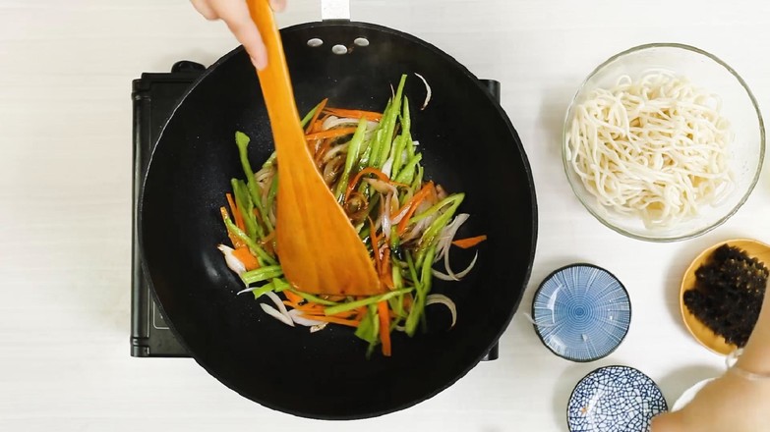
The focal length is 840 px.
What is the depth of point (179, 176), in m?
0.712
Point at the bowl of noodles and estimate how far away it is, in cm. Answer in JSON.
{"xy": [664, 141], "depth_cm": 69.8}
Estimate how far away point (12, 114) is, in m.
0.782
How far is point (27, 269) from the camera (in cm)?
77.8
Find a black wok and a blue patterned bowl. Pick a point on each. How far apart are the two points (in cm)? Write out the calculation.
Black wok: pixel (335, 351), depth ≈ 74.6 cm
Blue patterned bowl: pixel (581, 312), depth ≈ 74.4 cm
Gap in the image plane ≈ 21.9 cm
Depth gap = 74.6 - 74.4 = 0.2 cm
Total distance = sqrt(gap in the image plane^2 + depth gap^2) = sqrt(21.9^2 + 0.2^2) = 21.9 cm
